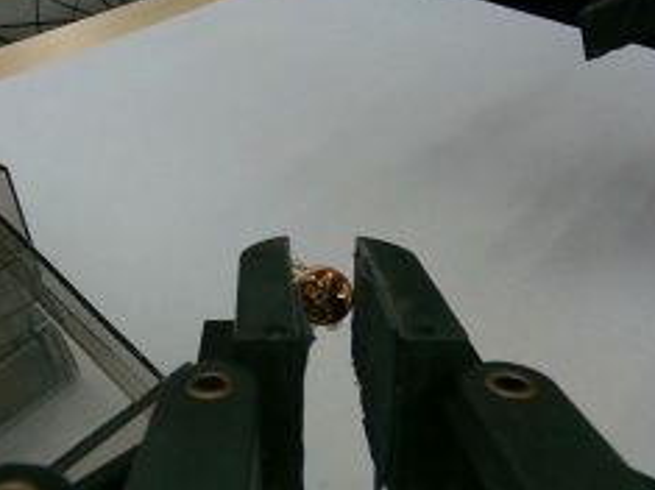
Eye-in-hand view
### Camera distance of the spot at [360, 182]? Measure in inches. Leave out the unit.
13.8

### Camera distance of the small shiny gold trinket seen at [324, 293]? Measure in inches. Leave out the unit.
3.7

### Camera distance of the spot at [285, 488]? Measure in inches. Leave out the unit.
3.1

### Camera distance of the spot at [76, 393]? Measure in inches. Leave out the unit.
9.2

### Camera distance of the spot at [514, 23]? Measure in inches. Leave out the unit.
21.0

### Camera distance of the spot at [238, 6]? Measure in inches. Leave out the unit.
21.1

